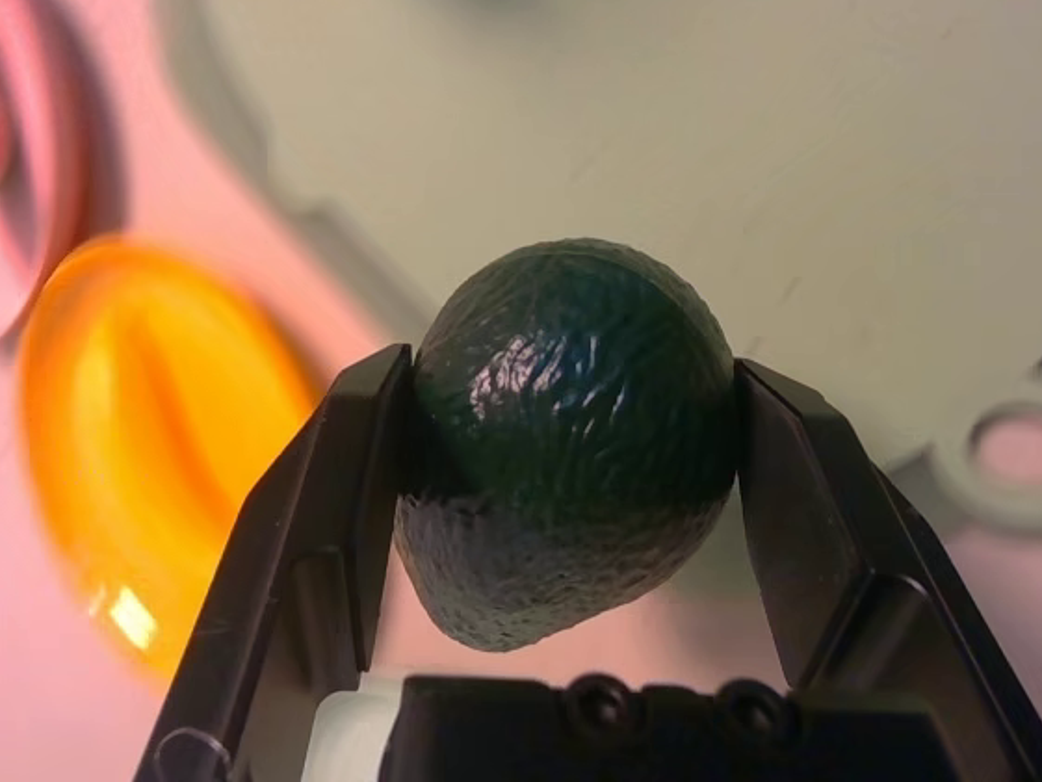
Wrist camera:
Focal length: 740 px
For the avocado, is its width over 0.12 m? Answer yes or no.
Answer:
no
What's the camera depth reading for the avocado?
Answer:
0.102 m or so.
